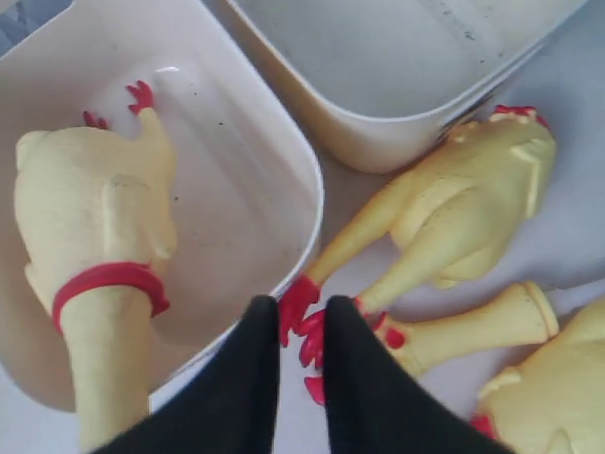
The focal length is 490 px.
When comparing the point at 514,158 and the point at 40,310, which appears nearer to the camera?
the point at 40,310

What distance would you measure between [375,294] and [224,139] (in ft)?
0.63

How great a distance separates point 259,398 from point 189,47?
1.145ft

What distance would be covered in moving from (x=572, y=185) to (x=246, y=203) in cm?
24.3

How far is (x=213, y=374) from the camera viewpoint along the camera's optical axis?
0.08 metres

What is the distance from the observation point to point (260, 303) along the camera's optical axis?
0.360 ft

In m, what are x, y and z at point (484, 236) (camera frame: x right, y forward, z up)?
(0.106, 0.293, -0.005)

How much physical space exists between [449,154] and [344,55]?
13.3cm

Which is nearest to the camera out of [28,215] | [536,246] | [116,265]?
[116,265]

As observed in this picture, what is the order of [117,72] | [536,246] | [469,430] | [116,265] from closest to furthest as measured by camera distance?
[469,430] < [116,265] < [536,246] < [117,72]

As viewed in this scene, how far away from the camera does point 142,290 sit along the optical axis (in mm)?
242

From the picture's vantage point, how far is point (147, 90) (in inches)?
15.90

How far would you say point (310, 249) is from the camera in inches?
9.19

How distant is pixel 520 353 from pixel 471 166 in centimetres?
13.8

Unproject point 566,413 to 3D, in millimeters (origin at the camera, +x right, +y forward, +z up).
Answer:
(146, 286, -103)

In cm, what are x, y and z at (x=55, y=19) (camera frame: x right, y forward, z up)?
(-16.4, 32.4, 13.8)

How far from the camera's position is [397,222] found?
1.067 ft

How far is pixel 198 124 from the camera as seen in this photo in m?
0.40

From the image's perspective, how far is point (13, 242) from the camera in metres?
0.29

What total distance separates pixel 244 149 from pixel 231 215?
0.179 ft

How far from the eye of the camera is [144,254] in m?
0.24

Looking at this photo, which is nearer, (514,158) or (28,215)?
(28,215)

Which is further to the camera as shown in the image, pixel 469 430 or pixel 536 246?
pixel 536 246
